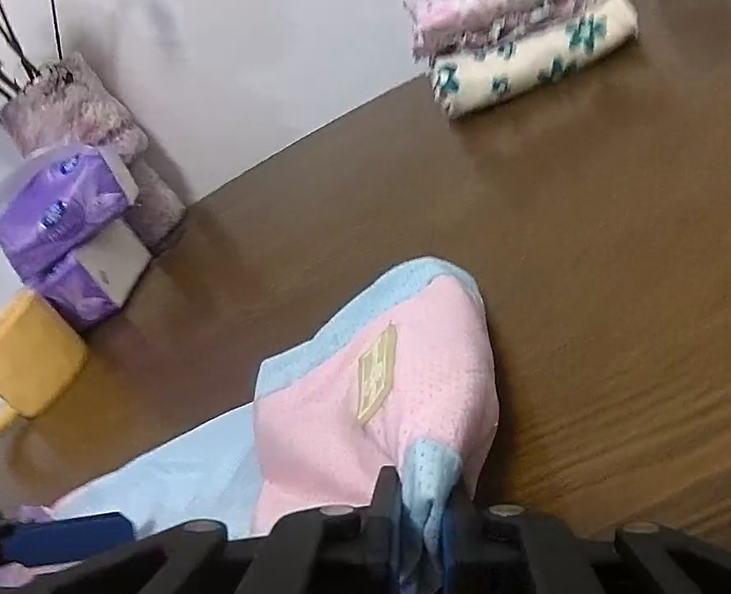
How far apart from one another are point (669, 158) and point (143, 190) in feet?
1.849

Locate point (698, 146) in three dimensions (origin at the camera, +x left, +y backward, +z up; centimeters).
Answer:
(-16.3, -27.0, 7.7)

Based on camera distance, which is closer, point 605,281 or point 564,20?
point 605,281

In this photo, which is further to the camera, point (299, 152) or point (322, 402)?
point (299, 152)

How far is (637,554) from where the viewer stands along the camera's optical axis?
0.248 ft

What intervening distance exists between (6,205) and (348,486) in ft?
1.723

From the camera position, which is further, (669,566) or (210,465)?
(210,465)

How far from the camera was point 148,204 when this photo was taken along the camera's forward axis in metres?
0.668

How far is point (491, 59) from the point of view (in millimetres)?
430

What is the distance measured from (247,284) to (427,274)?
0.790ft

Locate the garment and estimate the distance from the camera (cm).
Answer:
(377, 435), 16.8 cm

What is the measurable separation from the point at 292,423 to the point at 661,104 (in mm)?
280

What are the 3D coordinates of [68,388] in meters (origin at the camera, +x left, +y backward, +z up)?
(0.262, -0.500, -0.076)

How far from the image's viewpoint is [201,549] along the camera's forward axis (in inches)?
3.27

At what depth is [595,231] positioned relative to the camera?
26.5 cm

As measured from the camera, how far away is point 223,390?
0.337 metres

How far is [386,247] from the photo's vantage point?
1.191 feet

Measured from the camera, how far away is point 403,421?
0.163 metres
